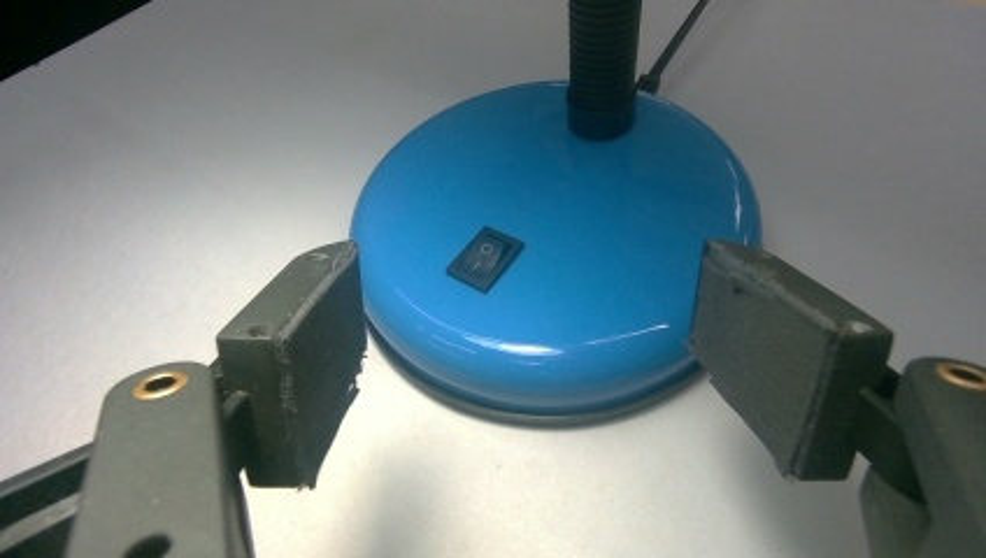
How wide does the small black switch measure?
Answer: 14 millimeters
wondering how long the small black switch is
Answer: 19 millimeters
